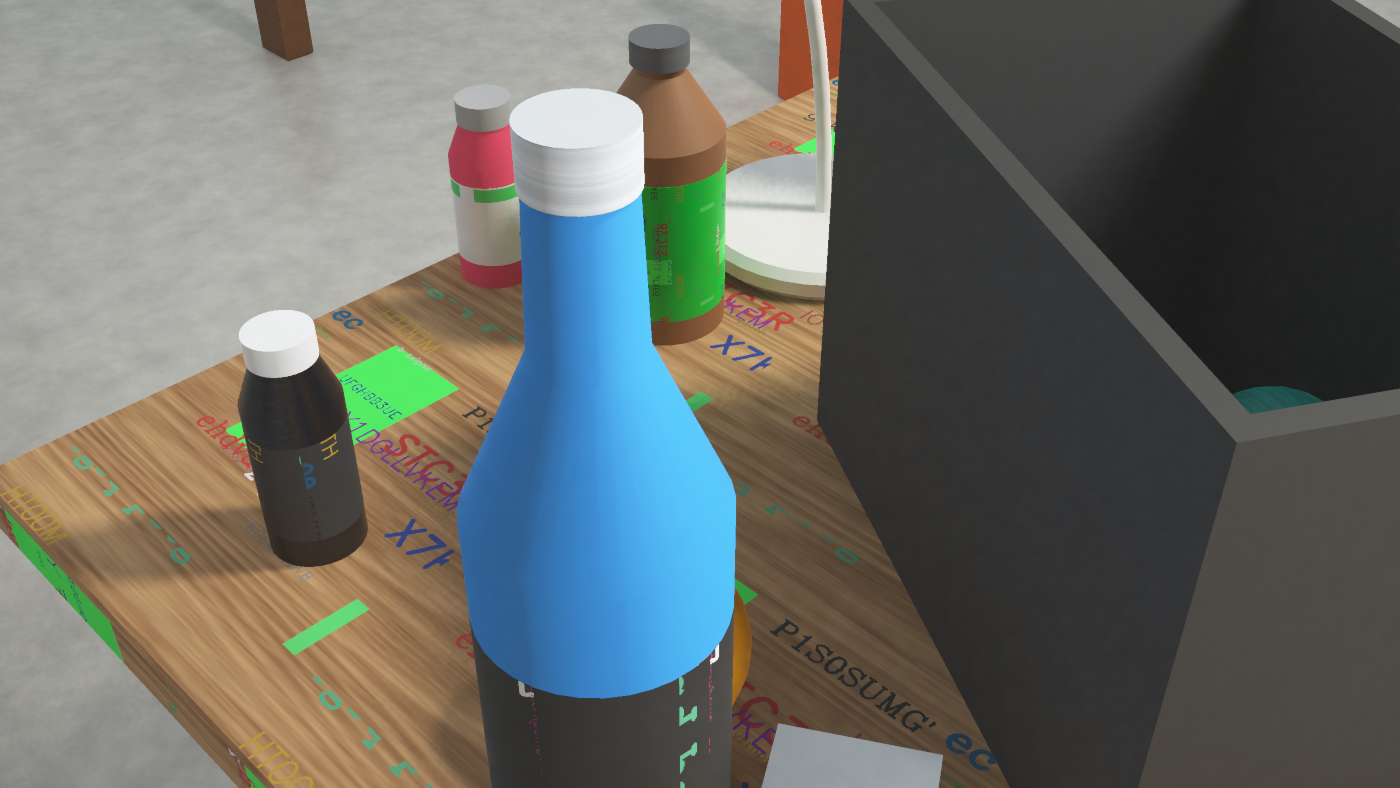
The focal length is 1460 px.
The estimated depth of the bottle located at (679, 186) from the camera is seventy-two centimetres.
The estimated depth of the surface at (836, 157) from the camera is sixty-four centimetres.
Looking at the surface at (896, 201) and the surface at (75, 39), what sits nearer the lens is the surface at (896, 201).
